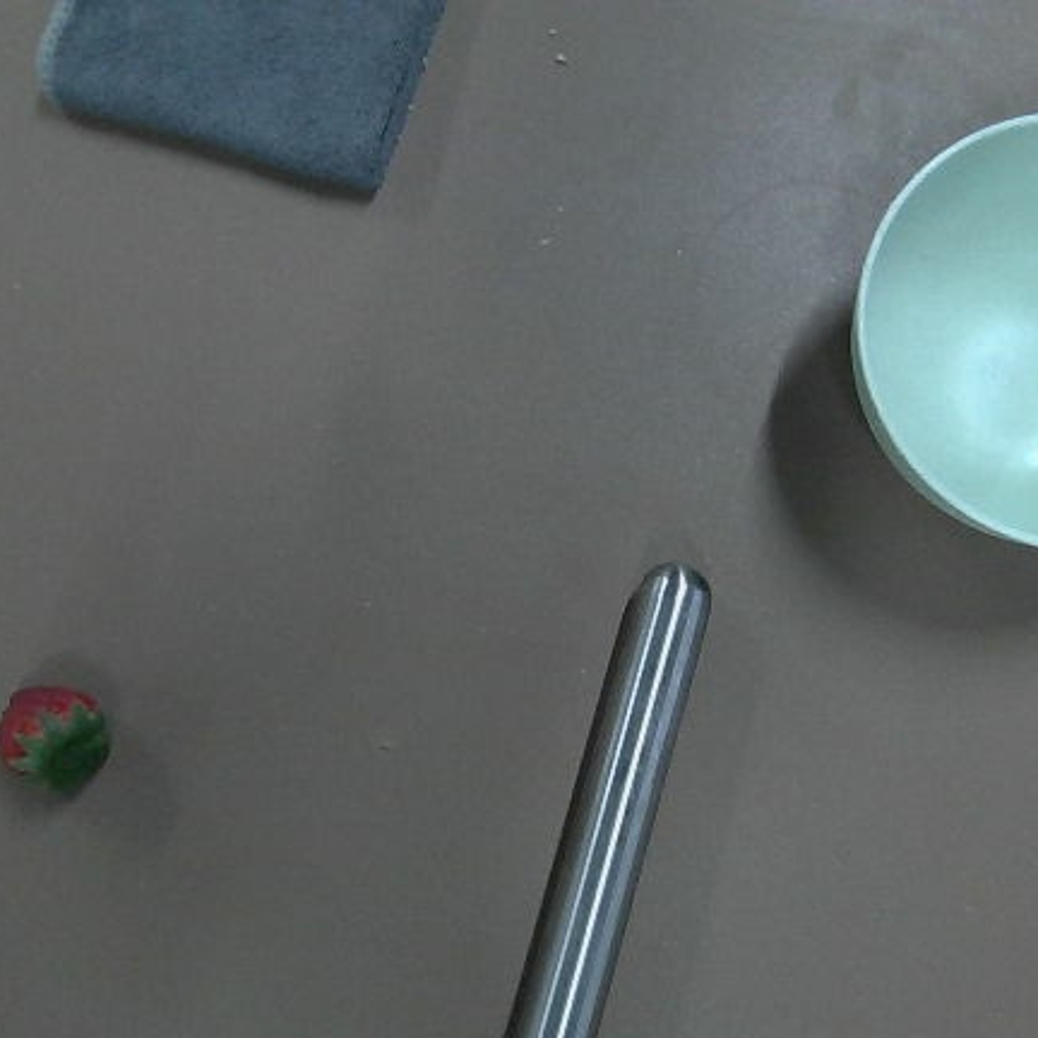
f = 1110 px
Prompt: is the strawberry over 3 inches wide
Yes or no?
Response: no

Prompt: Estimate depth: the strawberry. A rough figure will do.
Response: about 13 inches

